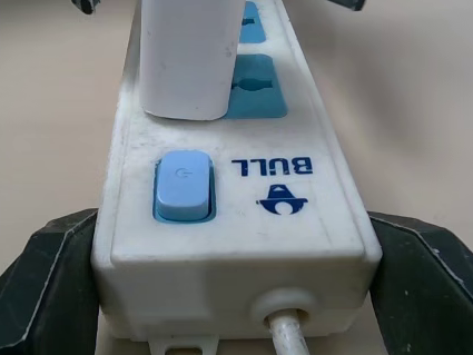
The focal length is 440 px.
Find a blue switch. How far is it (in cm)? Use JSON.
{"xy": [183, 187], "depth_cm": 8.7}
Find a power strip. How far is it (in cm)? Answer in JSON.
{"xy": [193, 276], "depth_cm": 8.2}
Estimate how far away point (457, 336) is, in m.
0.064
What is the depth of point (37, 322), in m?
0.060
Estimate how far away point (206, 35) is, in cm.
9.2
